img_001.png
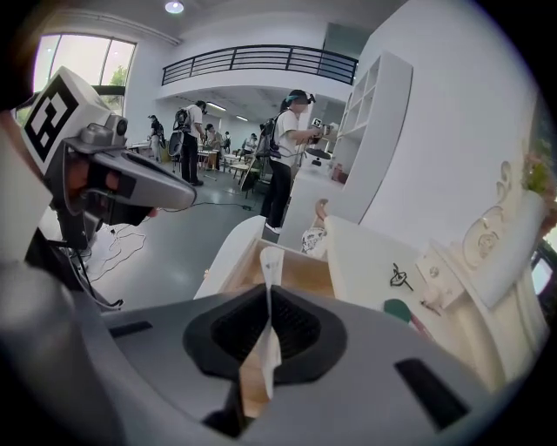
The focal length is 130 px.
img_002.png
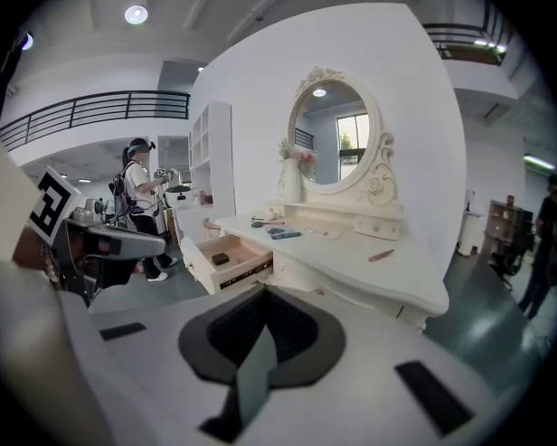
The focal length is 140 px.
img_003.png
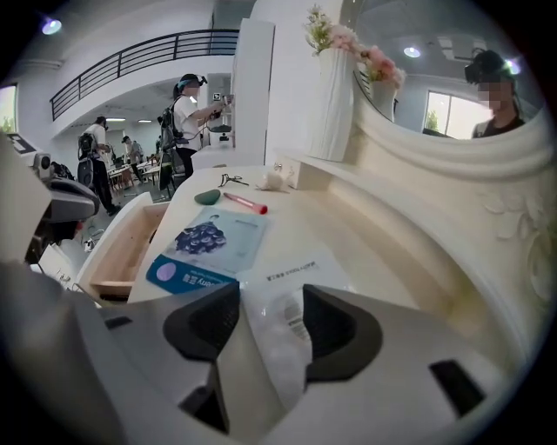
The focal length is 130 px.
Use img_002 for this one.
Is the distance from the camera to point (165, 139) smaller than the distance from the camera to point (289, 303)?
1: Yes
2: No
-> 2
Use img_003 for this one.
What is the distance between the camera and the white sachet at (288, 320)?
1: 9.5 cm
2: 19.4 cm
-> 1
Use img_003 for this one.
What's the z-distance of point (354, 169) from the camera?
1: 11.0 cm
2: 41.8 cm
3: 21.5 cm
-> 3
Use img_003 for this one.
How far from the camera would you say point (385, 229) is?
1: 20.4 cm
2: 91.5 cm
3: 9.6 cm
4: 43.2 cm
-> 1
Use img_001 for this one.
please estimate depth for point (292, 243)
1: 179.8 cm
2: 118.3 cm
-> 2
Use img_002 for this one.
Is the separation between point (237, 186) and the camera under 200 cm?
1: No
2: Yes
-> 2
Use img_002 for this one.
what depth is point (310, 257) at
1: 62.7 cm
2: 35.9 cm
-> 2
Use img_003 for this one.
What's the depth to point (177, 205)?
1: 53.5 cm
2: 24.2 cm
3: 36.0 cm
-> 2
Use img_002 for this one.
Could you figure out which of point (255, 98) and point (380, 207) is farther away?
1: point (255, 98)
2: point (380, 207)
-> 1
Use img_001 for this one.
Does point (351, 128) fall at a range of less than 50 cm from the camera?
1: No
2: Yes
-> 1
